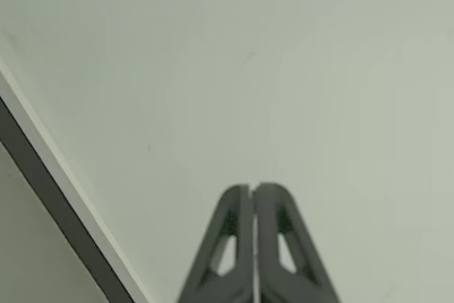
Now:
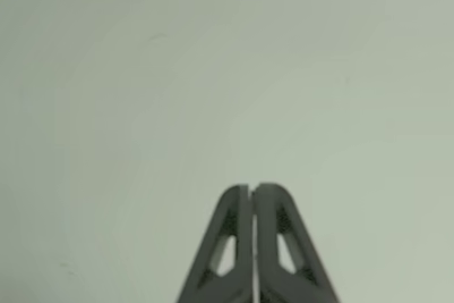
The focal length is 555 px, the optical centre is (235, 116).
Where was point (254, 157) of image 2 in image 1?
[384, 141]
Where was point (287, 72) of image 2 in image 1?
[386, 47]
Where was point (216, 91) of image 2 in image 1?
[324, 90]
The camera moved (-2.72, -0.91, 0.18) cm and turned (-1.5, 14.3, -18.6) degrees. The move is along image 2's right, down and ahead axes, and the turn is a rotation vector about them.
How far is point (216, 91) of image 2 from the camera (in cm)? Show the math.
Same point in image 1: (324, 90)
Lens distortion: small
Without the rotation = (324, 90) rotated by (1.5, -14.3, 18.6) degrees = (193, 83)
Parallax in x = 193 − 216 = -23 px
Pixels from centre = 193 − 235 = -42 px
Depth = (focal length × move right − pixels from centre × move ahead) / parallax = (555 × (-2.72) − (-42) × 0.18) / (-23) = (-1509.6 − (-7.56)) / (-23) = -1502.04 / (-23) = 65.3 cm
